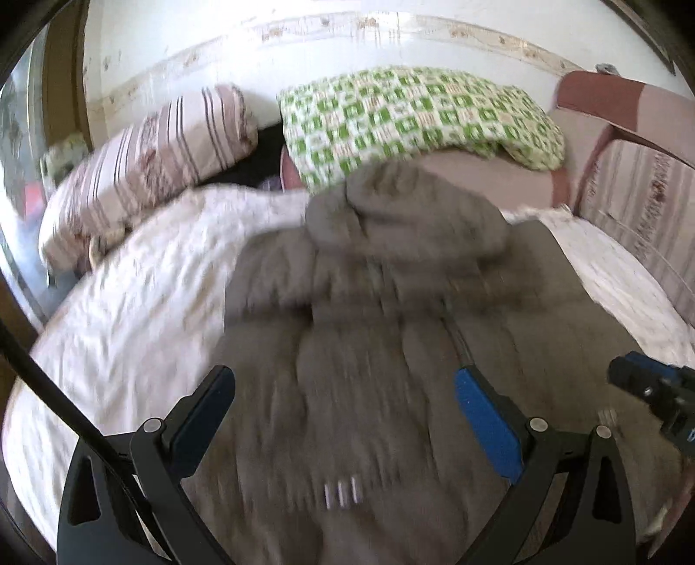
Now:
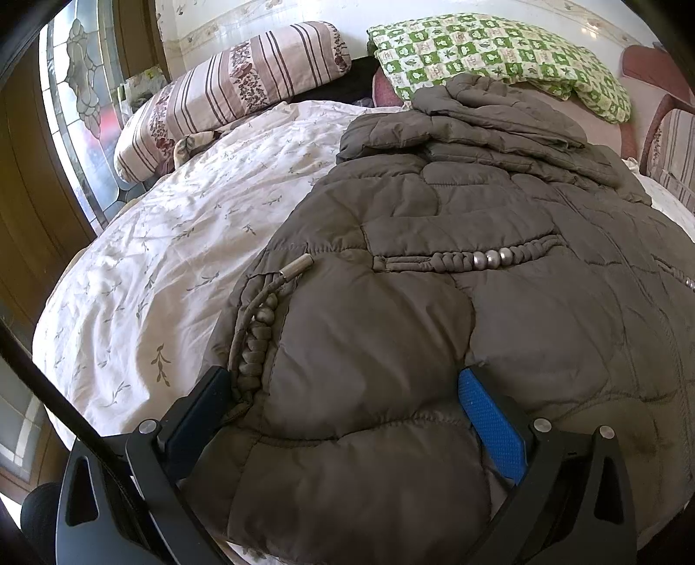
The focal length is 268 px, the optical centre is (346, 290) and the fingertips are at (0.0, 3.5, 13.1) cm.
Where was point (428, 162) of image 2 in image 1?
[310, 329]
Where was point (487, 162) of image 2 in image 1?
[375, 320]
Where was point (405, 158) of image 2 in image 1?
[284, 327]
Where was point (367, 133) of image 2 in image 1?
[245, 294]
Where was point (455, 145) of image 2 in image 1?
[339, 307]
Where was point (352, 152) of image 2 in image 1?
[231, 317]
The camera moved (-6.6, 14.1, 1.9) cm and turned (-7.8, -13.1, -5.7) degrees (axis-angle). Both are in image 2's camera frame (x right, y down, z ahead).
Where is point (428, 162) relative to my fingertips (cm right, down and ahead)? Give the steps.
In image 1: (310, 329)
Lens distortion: too large to triangulate
Depth by eye ≈ 25.5 cm
Right of the camera ≈ 8.9 cm
Down from the camera ≈ -13.8 cm
From the fingertips = (right, down, depth) - fingertips = (8.9, -13.8, 25.5) - (0.0, 3.5, 13.1) = (8.9, -17.3, 12.4) cm
Between the fingers? no
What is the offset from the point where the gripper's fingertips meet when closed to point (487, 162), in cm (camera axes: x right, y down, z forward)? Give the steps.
In image 1: (375, 320)
Lens distortion: too large to triangulate
Depth by eye ≈ 23.9 cm
Right of the camera ≈ 15.5 cm
Down from the camera ≈ -14.0 cm
From the fingertips = (right, down, depth) - fingertips = (15.5, -14.0, 23.9) - (0.0, 3.5, 13.1) = (15.5, -17.5, 10.8) cm
Between the fingers? no
